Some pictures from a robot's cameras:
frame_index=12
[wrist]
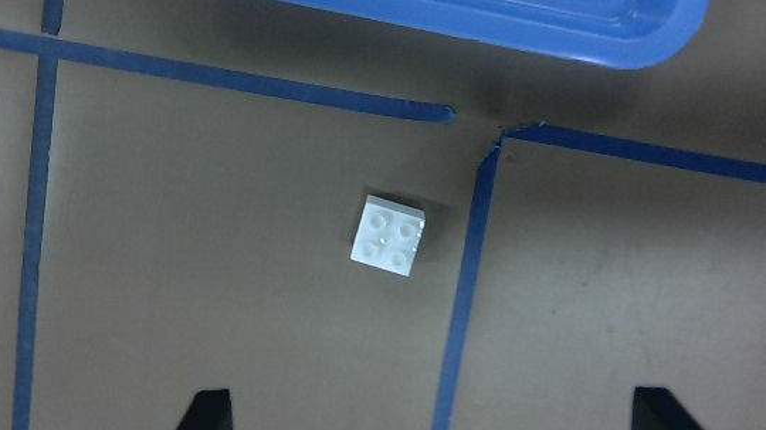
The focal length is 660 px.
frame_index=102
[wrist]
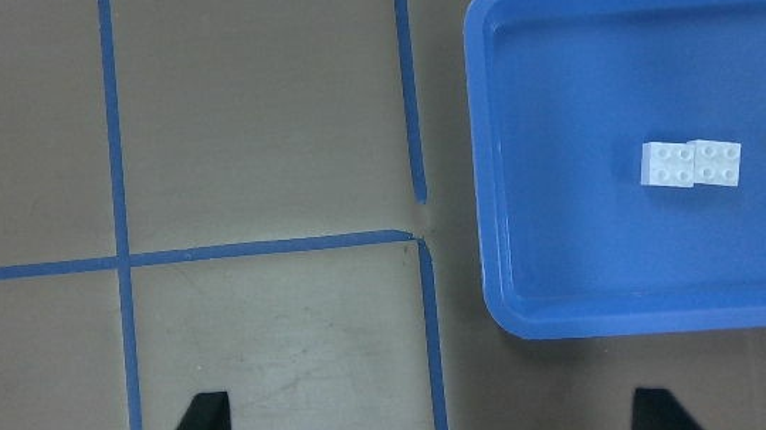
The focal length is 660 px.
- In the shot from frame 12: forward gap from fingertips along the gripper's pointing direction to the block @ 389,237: 0.18 meters
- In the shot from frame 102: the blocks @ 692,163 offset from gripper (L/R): right by 0.22 meters
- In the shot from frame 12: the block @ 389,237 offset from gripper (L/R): left by 0.01 meters
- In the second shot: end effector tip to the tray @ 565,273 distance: 0.37 meters
